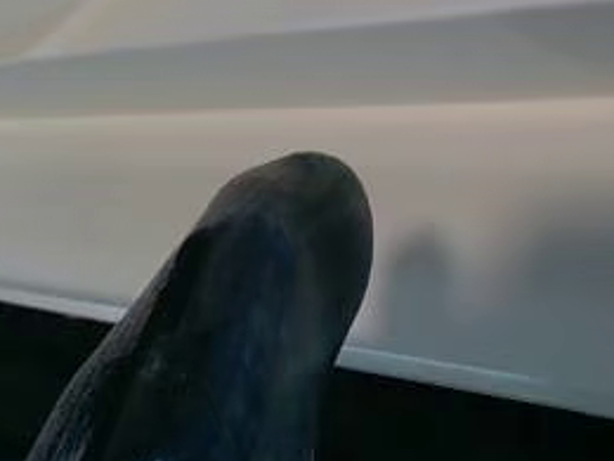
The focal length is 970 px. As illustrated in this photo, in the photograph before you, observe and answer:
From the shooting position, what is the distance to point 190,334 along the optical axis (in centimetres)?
7.0

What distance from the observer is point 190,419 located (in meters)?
0.065

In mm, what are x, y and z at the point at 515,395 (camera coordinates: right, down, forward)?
(30, 23, 137)

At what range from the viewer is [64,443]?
0.066 metres

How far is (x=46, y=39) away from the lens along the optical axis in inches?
10.63

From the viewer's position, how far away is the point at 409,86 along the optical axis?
0.179 meters

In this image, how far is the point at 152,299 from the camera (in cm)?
7.5

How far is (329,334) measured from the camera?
9.3 cm

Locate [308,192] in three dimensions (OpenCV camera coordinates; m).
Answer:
(0.000, -0.004, 0.090)

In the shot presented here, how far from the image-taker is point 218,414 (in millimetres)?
66

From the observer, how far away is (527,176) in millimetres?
152
